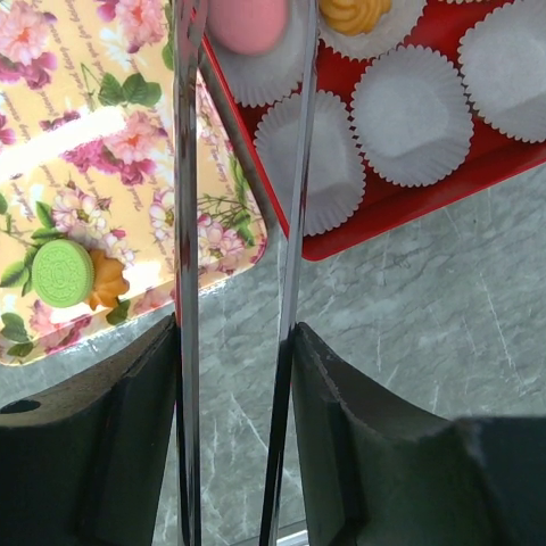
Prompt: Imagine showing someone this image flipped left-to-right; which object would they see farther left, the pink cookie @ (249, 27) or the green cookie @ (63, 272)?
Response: The pink cookie

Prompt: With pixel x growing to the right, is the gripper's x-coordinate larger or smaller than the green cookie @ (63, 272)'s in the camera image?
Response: Larger

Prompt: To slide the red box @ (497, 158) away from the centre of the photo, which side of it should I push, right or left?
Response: Left

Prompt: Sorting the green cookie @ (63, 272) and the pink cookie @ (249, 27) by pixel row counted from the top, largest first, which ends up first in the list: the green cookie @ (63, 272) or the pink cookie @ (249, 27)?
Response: The green cookie

